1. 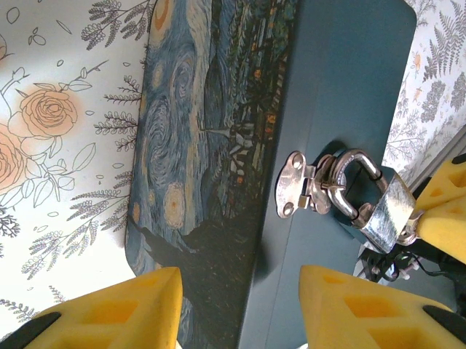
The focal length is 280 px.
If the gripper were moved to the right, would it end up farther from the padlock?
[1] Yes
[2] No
2
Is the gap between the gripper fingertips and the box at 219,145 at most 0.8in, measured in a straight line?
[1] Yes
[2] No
2
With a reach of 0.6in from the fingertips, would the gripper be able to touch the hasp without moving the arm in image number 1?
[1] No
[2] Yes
1
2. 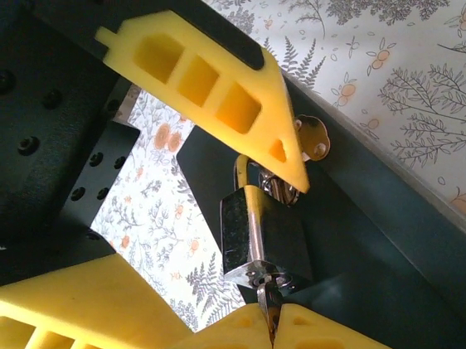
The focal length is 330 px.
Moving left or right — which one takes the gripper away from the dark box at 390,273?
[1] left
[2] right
1
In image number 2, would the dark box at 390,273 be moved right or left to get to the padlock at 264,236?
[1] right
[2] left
2
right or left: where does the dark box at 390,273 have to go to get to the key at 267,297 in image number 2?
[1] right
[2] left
2
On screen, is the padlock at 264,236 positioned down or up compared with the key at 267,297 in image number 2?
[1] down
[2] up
2
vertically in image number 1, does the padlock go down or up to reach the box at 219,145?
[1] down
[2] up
2
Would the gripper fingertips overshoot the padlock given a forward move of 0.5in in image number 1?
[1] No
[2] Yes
1
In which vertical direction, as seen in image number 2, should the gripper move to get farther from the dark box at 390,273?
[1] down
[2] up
1
